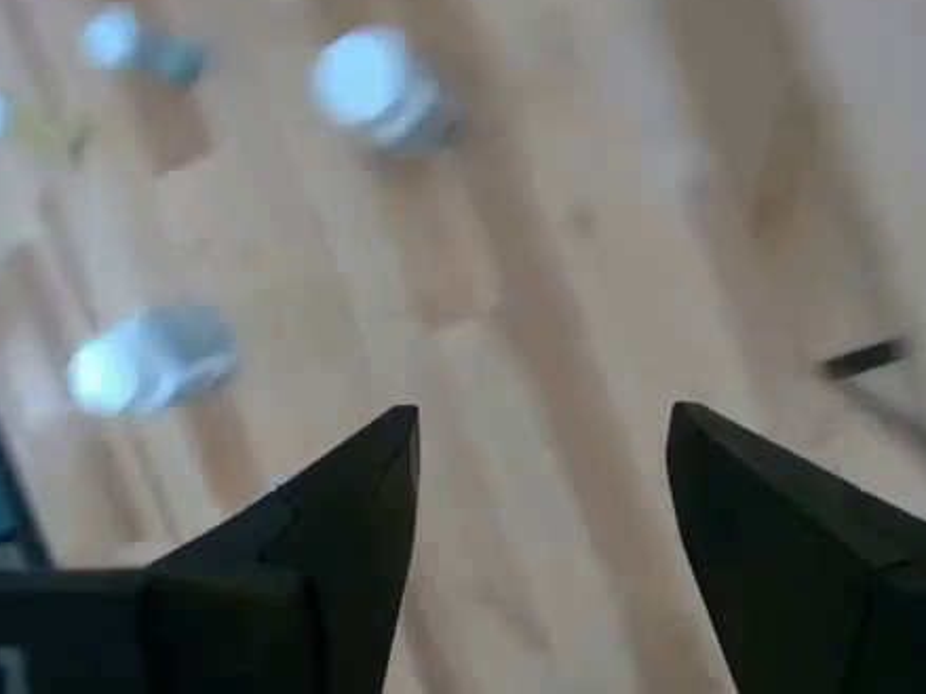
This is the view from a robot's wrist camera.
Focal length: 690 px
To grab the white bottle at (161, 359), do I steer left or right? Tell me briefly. Left.
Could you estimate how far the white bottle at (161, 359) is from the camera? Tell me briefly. 35.8cm from the camera.
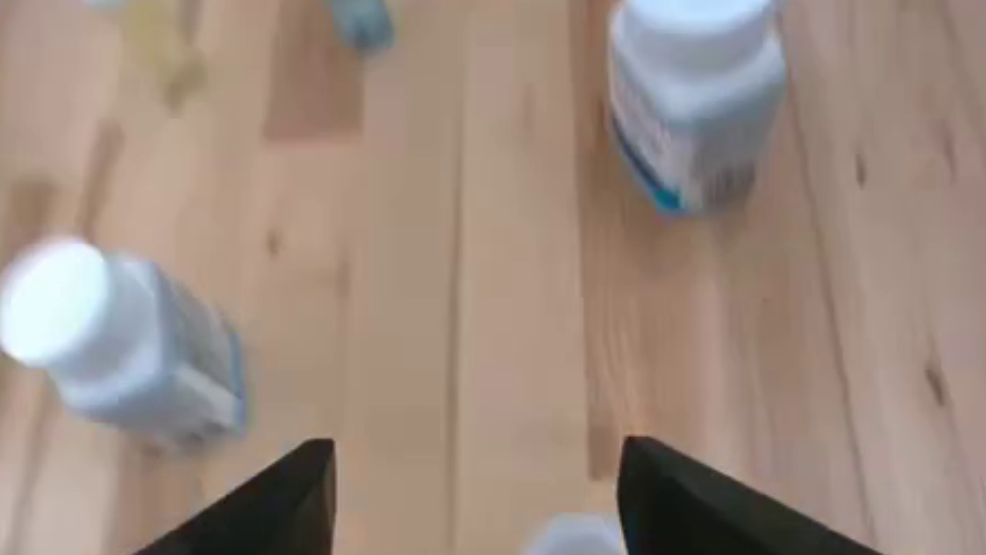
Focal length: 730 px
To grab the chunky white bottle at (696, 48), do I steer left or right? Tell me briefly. Right.
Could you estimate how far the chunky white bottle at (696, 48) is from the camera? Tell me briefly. 18.6cm from the camera.
